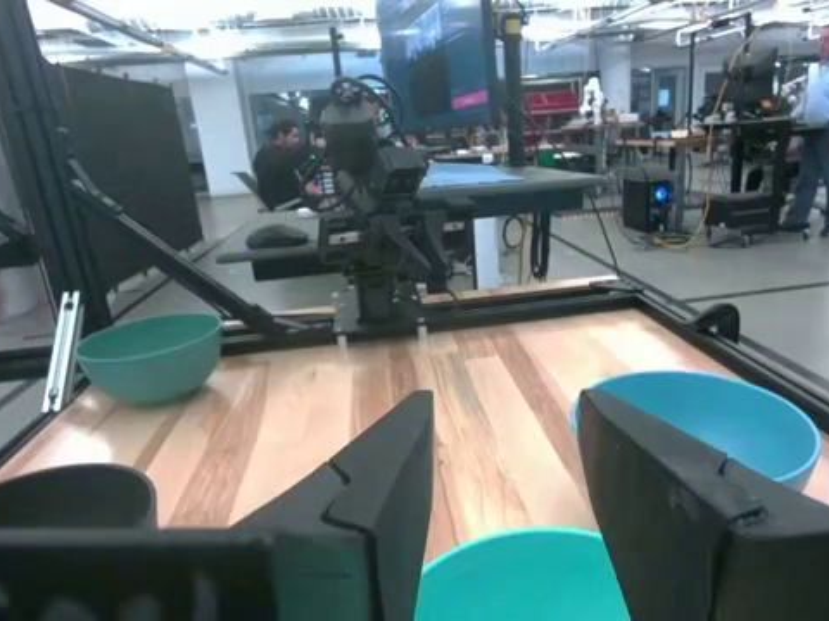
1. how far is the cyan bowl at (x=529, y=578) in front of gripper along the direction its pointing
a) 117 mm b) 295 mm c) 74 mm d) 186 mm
a
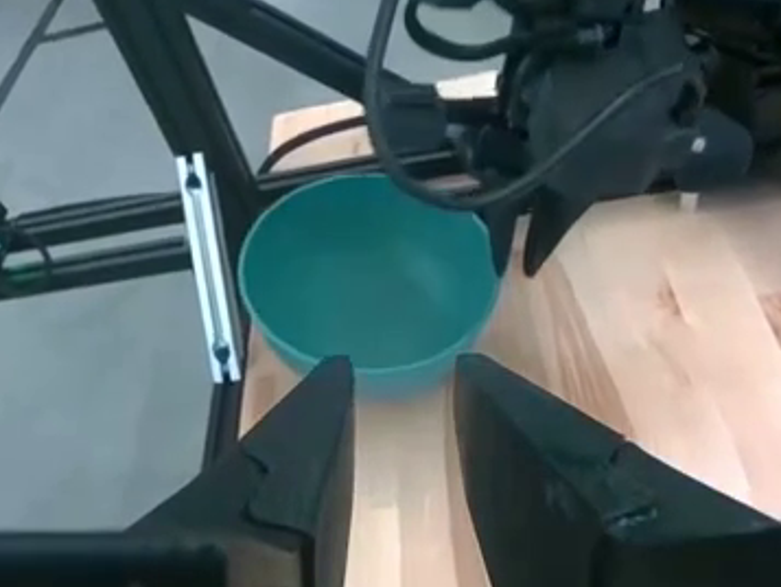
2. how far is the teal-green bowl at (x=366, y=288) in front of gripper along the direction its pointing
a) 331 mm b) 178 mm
a
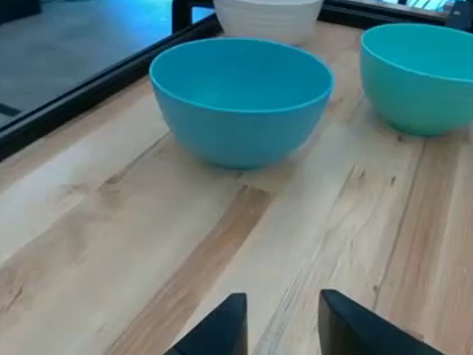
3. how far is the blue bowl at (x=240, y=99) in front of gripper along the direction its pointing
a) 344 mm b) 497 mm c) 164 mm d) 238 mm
a
